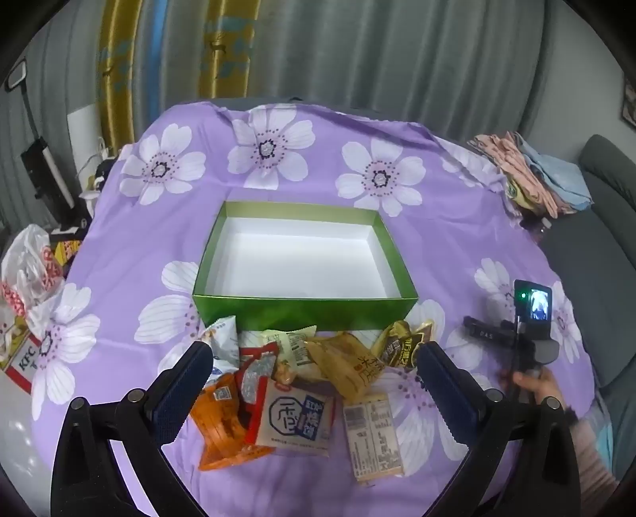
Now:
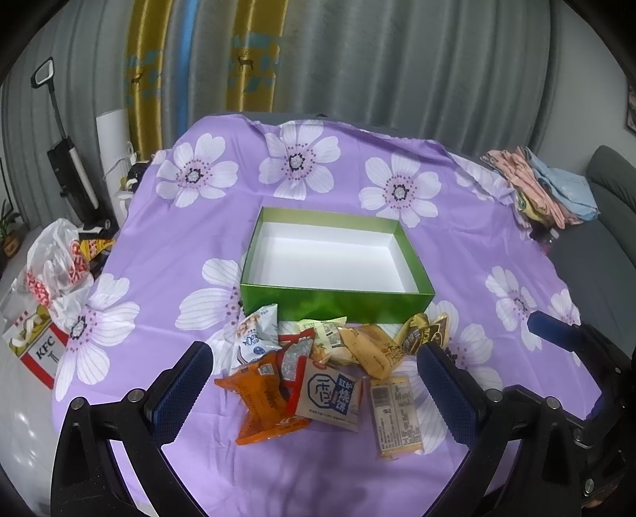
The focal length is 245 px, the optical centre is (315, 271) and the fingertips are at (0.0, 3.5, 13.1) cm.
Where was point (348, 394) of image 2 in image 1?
[317, 417]
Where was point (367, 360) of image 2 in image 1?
[338, 378]
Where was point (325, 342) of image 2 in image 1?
[290, 358]
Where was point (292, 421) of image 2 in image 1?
[255, 448]
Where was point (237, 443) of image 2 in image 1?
[200, 469]
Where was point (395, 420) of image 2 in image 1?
[371, 444]
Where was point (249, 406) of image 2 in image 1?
[204, 435]
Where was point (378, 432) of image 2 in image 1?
[352, 458]
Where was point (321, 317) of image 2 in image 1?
[287, 326]
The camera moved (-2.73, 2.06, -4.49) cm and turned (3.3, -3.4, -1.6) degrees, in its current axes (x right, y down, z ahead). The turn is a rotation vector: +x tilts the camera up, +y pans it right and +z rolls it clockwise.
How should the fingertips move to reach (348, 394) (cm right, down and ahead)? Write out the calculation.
In image 1: (317, 417)
Lens distortion: too large to triangulate
Depth by eye ≈ 25.6 cm
Right of the camera ≈ 3.8 cm
Down from the camera ≈ 14.2 cm
Offset = (right, down, depth) − fingertips = (3.8, 14.2, 25.6) − (0.0, 3.5, 13.1) = (3.8, 10.7, 12.5) cm
Would the fingertips close on that exact spot? no
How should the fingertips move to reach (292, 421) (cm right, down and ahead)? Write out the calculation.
In image 1: (255, 448)
Lens distortion: too large to triangulate
Depth by eye ≈ 22.5 cm
Right of the camera ≈ -2.4 cm
Down from the camera ≈ 15.9 cm
Offset = (right, down, depth) − fingertips = (-2.4, 15.9, 22.5) − (0.0, 3.5, 13.1) = (-2.4, 12.4, 9.4) cm
Would the fingertips close on that exact spot? no
